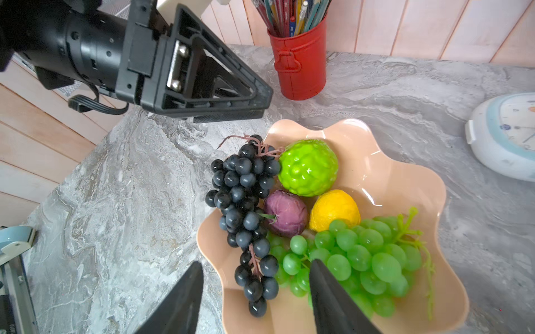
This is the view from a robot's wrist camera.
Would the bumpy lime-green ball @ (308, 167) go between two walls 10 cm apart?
Yes.
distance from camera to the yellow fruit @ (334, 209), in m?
0.201
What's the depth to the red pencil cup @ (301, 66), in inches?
12.1
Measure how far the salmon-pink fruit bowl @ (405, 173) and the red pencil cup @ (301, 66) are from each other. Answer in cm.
21.1
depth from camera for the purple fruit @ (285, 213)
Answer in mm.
214
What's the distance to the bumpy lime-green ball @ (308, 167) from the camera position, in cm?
20.5
